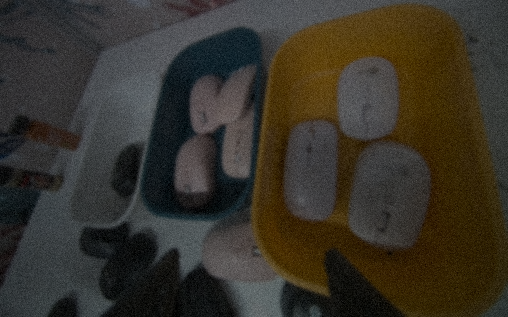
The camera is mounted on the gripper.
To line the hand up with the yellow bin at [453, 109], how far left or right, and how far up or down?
16.3 centimeters to the right, then 5.5 centimeters up
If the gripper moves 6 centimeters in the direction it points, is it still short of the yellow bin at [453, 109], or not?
yes
